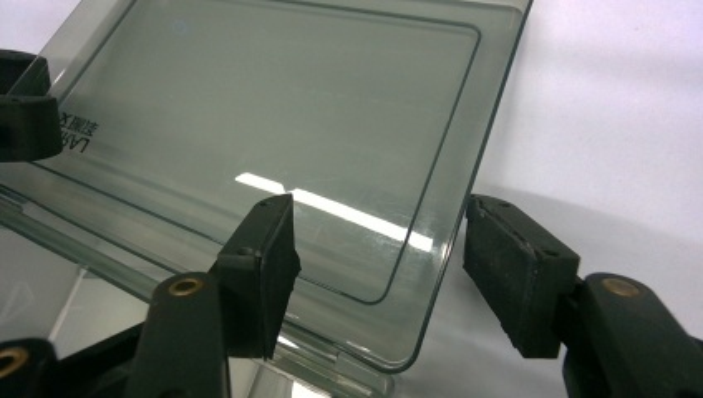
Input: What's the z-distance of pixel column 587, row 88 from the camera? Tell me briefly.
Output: Estimated at 12.0 centimeters.
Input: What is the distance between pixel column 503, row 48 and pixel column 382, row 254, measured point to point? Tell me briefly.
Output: Roughly 8.8 centimeters.
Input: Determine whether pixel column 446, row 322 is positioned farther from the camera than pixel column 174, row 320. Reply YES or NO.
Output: YES
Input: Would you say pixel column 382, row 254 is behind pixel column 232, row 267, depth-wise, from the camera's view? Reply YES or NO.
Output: YES
